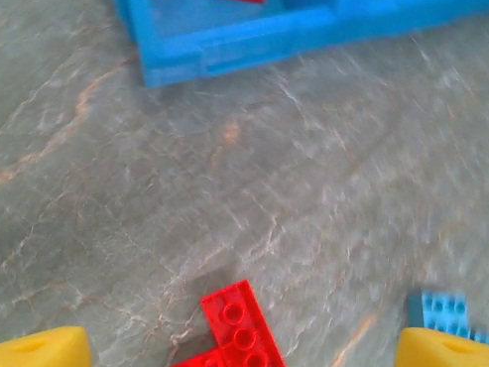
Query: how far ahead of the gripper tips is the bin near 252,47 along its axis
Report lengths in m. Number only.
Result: 0.224
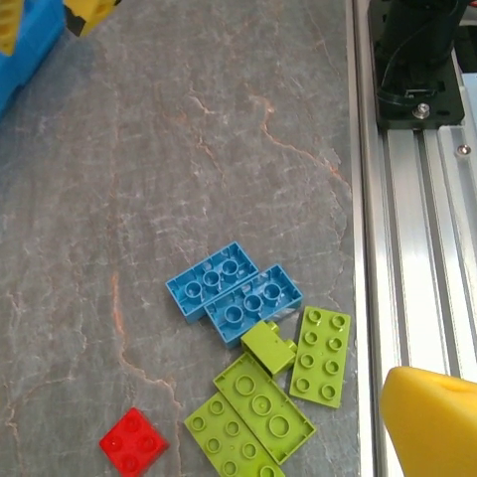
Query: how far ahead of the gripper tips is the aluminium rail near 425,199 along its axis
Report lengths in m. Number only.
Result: 0.235
